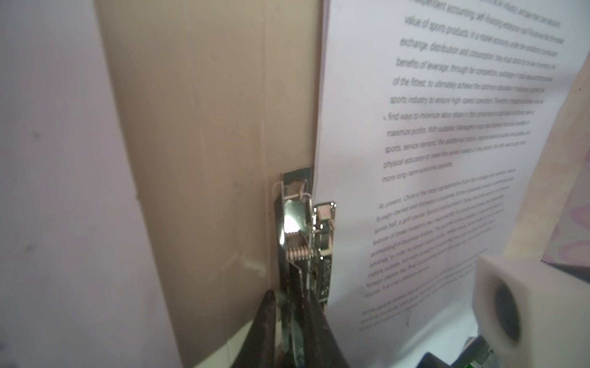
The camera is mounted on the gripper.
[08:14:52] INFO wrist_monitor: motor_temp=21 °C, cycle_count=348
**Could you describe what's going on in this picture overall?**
A close-up view shows a tan surface with a blank pale sheet on the left and a page of printed English text on the right. A small shiny metal part on a dark strip sits between them, with dark gripper-like tips just below it. A white block-like piece with a round dark hole is at the lower right.

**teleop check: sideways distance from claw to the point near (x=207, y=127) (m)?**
Estimate: 0.023 m left.

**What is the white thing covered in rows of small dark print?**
A printed sheet of paper

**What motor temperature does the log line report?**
The log reports a motor temperature of 21 °C.

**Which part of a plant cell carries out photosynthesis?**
The chloroplast

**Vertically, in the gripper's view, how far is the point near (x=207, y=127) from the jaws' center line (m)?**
Estimate: 0.074 m up.

